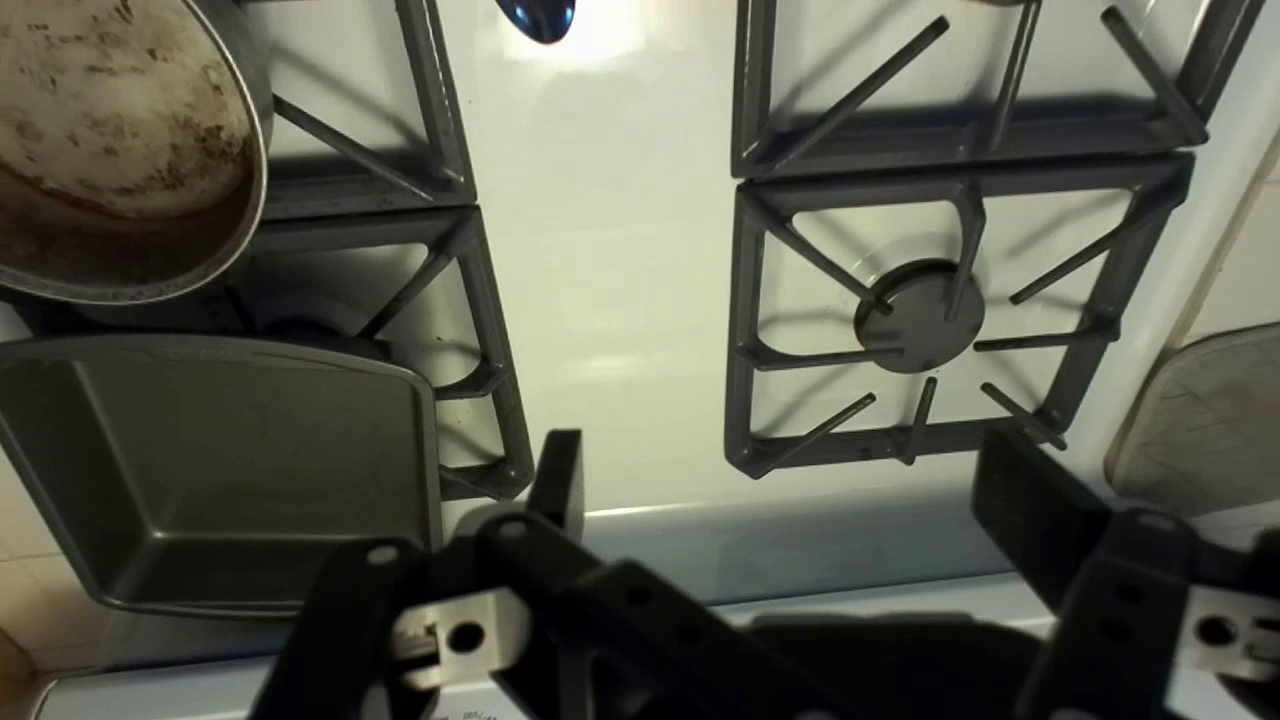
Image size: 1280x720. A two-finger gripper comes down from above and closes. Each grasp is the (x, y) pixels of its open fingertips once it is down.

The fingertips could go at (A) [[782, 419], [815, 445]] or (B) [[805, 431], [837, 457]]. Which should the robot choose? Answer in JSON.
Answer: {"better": "A", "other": "finger_hits_object"}

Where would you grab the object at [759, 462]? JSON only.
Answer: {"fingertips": [[763, 427], [823, 445]]}

